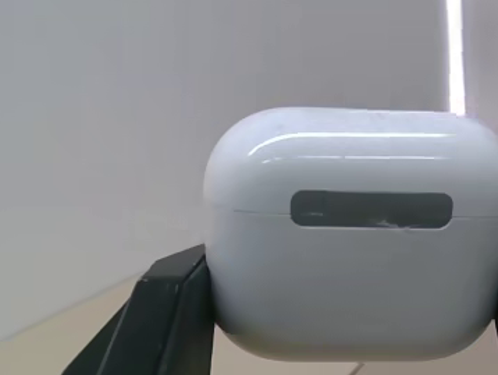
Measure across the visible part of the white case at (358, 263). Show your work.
Real span ≈ 4.1 cm
Opposite edges: (356, 360), (363, 111)
Apparent span = √((363 − 356)² + (360 − 111)²) = 249 px
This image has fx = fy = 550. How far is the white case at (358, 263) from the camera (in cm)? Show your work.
Depth = focal length × real span ÷ apparent span = 550 × 4.1 ÷ 249 = 9.1 cm
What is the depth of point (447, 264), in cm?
8.4
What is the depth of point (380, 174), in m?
0.08
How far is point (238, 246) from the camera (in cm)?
8.4
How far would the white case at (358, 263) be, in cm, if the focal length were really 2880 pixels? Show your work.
Depth = focal length × real span ÷ apparent span = 2880 × 4.1 ÷ 249 = 47.4 cm
